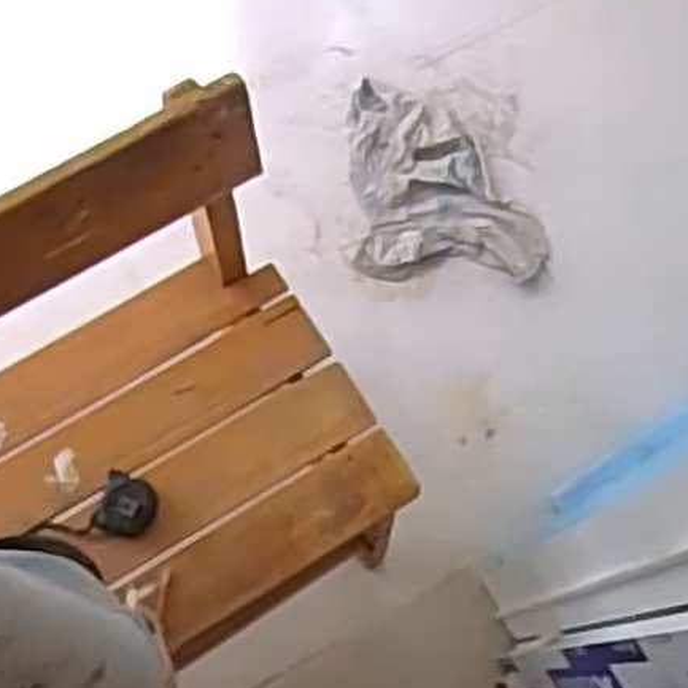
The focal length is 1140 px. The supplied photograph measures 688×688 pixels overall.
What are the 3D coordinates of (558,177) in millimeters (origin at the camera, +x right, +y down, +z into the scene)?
(370, -289, 1995)

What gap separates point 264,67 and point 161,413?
84.1cm

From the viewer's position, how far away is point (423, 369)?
1.836 m

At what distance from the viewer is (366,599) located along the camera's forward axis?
174.8cm

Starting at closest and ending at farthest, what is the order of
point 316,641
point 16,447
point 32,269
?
point 32,269
point 16,447
point 316,641

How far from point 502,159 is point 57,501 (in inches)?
40.42

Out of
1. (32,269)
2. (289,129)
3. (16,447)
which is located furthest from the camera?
(289,129)

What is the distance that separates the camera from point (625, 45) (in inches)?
82.39

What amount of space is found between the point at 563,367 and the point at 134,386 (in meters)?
0.737

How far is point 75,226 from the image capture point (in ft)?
3.560

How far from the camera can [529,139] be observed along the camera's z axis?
2039 mm

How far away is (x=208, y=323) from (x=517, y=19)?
101.8cm

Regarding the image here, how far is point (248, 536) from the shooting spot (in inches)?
51.86

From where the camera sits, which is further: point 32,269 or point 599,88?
point 599,88

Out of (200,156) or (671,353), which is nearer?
(200,156)

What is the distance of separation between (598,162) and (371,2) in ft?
1.650

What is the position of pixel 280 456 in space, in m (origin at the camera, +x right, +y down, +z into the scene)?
(-0.076, 0.134, 1.355)

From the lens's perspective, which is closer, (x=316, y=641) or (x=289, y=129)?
(x=316, y=641)

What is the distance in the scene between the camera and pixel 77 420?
1.347 meters

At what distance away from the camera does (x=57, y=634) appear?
2.205 feet

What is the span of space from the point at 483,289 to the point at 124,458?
75.6cm

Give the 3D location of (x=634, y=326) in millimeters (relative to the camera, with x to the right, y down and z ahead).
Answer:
(450, -27, 1802)

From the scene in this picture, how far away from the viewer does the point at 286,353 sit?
139.8cm
